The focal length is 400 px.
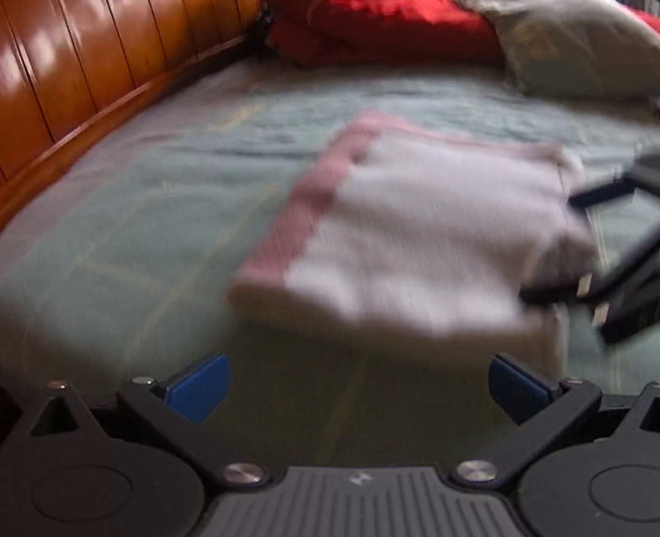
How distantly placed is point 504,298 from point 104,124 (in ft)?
2.571

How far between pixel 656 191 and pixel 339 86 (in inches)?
23.71

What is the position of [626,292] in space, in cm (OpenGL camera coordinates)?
(12.3, -1.1, -13.3)

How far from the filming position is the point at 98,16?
0.606m

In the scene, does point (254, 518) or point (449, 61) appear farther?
point (449, 61)

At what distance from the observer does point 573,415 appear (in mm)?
70

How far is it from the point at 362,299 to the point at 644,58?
2.452ft

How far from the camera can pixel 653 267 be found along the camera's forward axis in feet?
0.423

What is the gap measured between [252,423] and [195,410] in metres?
0.116

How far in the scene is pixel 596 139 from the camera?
16.72 inches

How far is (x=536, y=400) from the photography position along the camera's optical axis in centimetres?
9.6

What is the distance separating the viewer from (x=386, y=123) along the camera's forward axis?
37.0cm

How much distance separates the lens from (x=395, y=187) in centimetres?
28.1

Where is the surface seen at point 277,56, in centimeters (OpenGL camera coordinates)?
(-15.6, 58.7, -99.8)

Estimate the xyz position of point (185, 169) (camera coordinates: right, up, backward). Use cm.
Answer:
(-18.5, 12.4, -47.6)

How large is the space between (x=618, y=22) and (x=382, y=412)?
833mm

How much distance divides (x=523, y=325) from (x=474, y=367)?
0.118 feet

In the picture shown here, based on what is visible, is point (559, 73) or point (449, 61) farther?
point (449, 61)

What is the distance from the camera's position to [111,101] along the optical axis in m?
0.689

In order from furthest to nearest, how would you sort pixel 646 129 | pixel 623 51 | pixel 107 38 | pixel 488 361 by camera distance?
pixel 107 38 → pixel 623 51 → pixel 646 129 → pixel 488 361

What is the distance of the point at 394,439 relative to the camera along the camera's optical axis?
0.644ft

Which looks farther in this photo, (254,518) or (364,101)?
(364,101)

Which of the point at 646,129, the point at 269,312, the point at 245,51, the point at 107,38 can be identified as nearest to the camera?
the point at 269,312
